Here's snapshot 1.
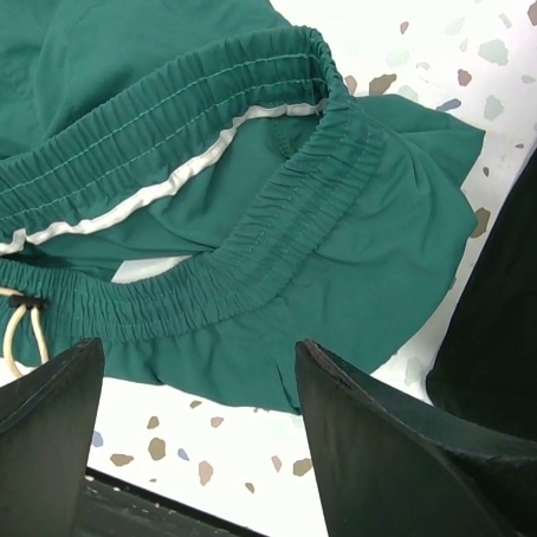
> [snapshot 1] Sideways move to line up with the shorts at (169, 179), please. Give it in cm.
1.7 to the left
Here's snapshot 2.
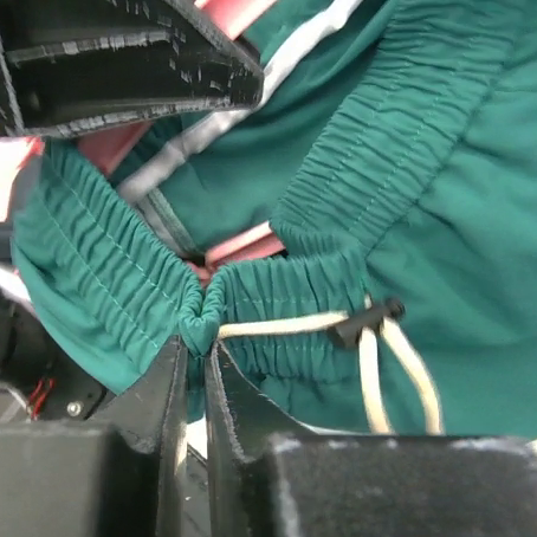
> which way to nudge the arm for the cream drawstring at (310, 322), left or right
right
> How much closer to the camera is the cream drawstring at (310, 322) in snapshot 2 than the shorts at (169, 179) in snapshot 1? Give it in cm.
10.1
